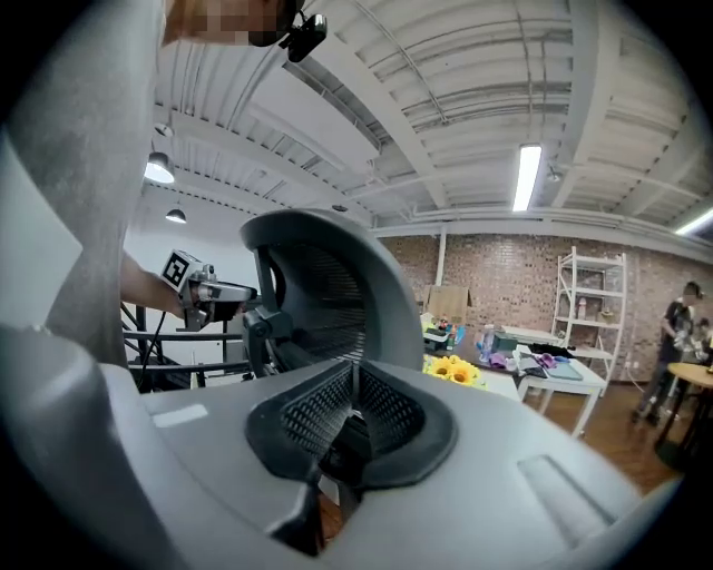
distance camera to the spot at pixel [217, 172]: 8.4 feet.
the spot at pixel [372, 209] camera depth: 13.0 feet.
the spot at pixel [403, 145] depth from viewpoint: 5.2 feet.
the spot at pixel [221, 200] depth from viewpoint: 13.3 feet.
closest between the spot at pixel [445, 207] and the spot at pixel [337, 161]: The spot at pixel [337, 161].
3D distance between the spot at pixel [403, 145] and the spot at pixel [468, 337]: 7.1 feet.
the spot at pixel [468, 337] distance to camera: 4.6 feet.
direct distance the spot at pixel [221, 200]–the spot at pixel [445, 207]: 20.0 feet.
